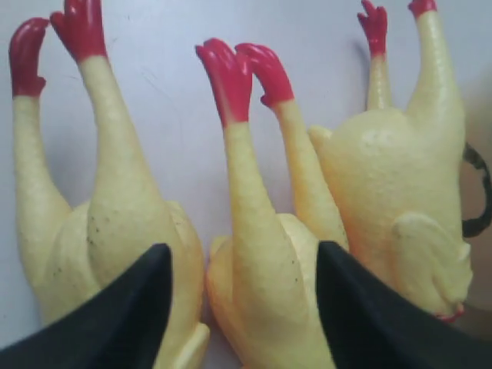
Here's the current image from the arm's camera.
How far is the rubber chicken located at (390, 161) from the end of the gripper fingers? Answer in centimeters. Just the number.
12.1

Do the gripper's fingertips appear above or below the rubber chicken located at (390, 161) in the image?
below

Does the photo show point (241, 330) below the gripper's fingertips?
yes

